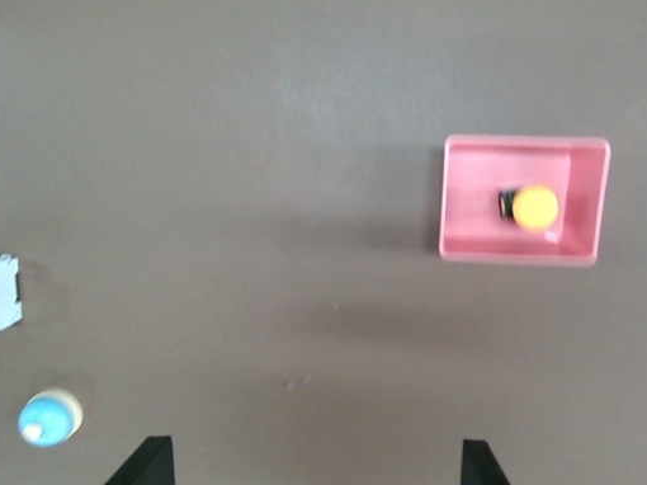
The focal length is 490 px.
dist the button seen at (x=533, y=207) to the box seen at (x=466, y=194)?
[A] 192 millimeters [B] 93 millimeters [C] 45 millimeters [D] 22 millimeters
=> B
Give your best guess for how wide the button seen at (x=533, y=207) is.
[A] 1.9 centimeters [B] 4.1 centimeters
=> B
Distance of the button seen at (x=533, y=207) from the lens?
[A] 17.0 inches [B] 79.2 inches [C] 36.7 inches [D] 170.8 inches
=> A
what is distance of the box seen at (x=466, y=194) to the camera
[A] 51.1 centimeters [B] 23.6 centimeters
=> A
